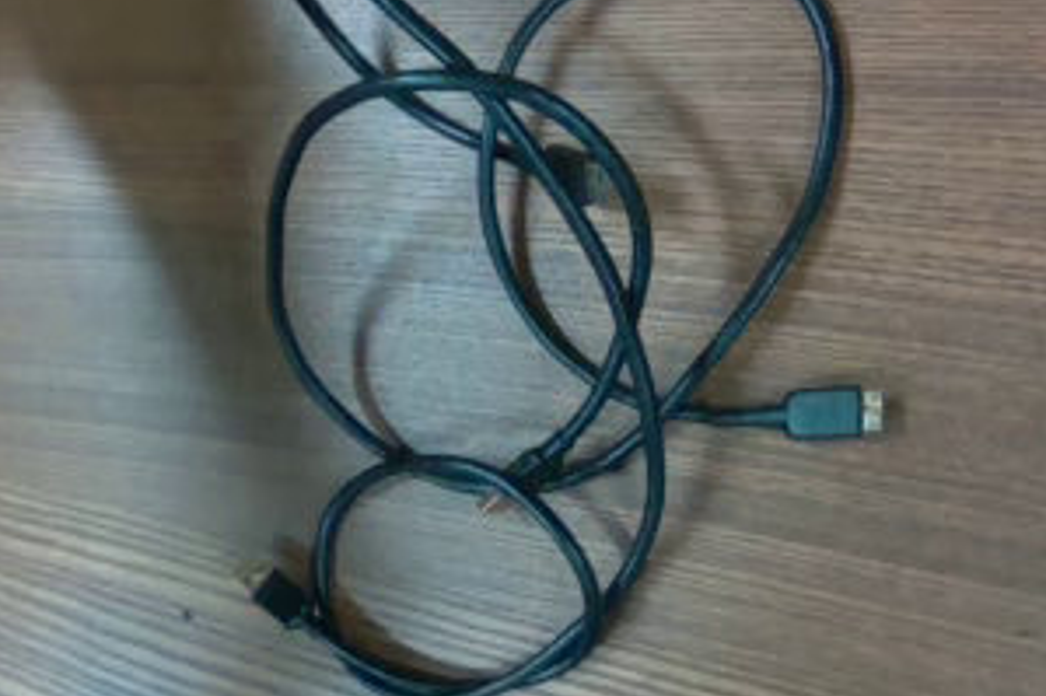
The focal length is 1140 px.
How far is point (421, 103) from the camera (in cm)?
38.5
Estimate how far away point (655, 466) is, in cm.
34.4
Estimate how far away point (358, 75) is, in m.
0.396
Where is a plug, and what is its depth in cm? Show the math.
Location: (830, 414)
Edges: (785, 412), (883, 412)
Apparent size = 883 - 785 = 98 px
Actual size ≈ 2.7 cm
Depth = focal length · actual size / apparent size = 1140 · 2.7 / 98 = 31.4 cm
